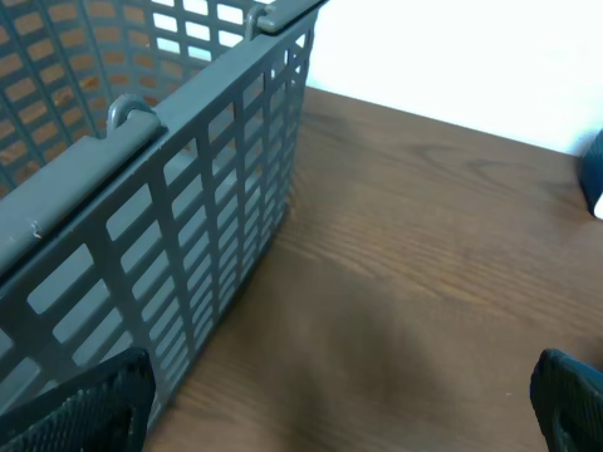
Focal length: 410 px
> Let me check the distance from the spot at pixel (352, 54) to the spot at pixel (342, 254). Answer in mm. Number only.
354
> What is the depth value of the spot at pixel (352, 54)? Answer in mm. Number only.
639
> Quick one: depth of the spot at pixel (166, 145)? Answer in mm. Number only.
152
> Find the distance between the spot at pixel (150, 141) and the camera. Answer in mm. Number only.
144
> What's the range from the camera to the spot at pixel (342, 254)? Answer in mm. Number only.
459
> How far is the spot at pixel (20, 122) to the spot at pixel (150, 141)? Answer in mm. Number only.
335
